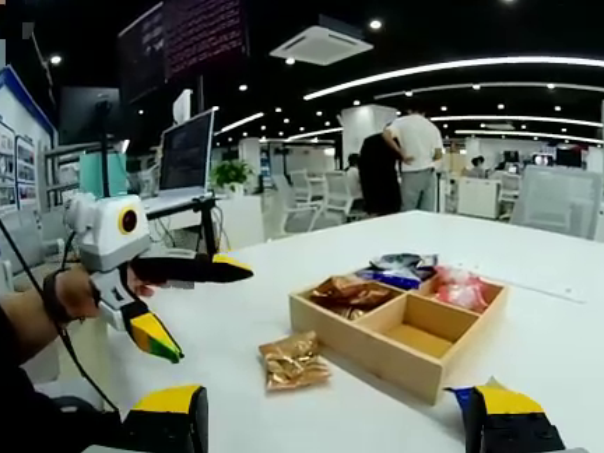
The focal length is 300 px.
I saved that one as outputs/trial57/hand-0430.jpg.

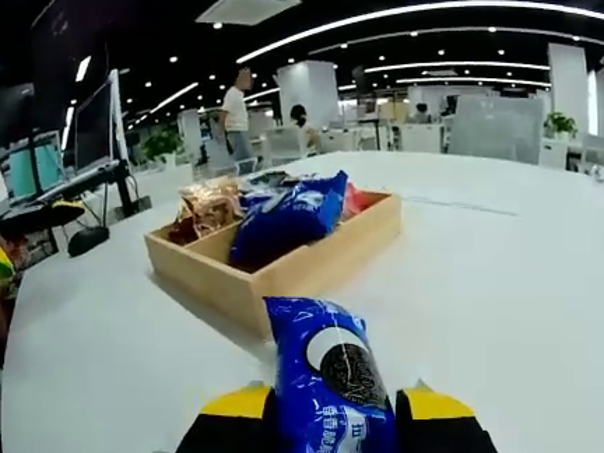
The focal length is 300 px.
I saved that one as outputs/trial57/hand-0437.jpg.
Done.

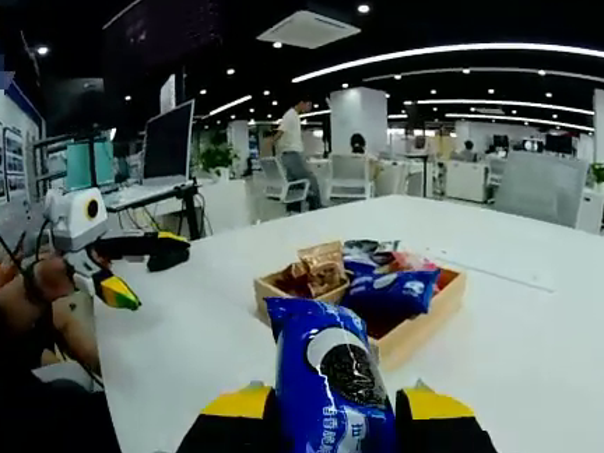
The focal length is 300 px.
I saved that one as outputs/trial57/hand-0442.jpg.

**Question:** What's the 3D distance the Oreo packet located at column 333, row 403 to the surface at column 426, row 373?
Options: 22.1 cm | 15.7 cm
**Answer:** 22.1 cm

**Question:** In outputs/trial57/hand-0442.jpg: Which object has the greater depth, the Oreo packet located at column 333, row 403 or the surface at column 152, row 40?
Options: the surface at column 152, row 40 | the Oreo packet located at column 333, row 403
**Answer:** the surface at column 152, row 40

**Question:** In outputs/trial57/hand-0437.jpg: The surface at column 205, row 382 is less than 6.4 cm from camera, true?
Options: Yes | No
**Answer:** No

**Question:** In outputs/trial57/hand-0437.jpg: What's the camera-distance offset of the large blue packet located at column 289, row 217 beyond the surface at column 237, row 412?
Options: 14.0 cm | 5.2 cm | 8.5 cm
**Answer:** 14.0 cm

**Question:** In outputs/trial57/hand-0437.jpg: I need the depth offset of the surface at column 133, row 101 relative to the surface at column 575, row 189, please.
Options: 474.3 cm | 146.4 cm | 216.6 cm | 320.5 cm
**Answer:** 474.3 cm

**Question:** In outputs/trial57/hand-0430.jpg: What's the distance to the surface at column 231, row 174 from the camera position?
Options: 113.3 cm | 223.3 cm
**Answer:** 223.3 cm

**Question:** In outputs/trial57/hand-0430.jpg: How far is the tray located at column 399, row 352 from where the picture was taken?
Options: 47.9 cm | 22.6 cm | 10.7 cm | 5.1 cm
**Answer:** 22.6 cm

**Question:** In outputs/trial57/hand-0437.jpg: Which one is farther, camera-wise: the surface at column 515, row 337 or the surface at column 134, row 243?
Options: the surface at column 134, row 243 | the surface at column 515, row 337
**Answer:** the surface at column 134, row 243

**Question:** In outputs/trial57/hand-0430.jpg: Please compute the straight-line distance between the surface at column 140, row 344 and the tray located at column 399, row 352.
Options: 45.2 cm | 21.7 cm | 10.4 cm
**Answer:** 21.7 cm

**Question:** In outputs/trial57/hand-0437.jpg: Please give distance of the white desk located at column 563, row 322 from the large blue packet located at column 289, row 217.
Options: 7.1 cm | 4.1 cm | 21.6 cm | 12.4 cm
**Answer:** 21.6 cm

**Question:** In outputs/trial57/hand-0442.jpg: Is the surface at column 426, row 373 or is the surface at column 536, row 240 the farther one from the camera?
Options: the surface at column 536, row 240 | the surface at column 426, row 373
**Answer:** the surface at column 536, row 240

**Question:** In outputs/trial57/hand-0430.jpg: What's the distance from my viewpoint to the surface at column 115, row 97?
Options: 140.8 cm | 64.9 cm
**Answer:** 140.8 cm

